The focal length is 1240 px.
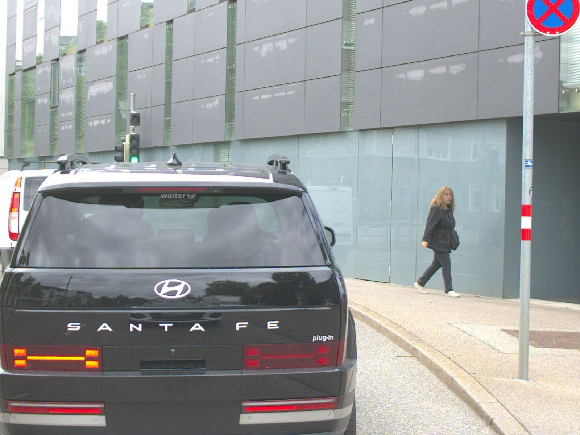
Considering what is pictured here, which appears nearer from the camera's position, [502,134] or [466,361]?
[466,361]

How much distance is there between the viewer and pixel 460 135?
20518mm

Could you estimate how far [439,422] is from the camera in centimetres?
841

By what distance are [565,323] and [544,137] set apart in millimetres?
4911

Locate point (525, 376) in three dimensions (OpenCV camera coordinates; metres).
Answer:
(1.89, 1.27, 10.01)

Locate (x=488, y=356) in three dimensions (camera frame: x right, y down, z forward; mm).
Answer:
(1781, 1239, 11159)

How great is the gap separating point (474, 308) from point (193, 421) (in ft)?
37.1

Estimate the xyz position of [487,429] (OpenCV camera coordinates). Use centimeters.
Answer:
(130, 139, 823)

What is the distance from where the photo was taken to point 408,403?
30.2ft

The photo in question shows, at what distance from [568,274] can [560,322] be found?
4.51m

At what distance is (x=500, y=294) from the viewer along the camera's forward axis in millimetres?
19502

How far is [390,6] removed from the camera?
22.3 meters

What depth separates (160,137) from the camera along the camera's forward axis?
33.0 meters

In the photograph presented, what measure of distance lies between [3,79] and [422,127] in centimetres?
3570

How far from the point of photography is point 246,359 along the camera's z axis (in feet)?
18.5

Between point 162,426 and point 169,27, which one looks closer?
point 162,426

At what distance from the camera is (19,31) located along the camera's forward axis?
53.9 m

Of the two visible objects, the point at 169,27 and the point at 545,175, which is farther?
the point at 169,27

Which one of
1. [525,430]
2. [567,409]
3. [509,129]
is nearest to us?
[525,430]

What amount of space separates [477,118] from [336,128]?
191 inches

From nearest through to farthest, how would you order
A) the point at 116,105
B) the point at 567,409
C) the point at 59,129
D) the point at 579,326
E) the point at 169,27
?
the point at 567,409 < the point at 579,326 < the point at 169,27 < the point at 116,105 < the point at 59,129

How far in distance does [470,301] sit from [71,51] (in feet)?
84.1

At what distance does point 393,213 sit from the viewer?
22452mm
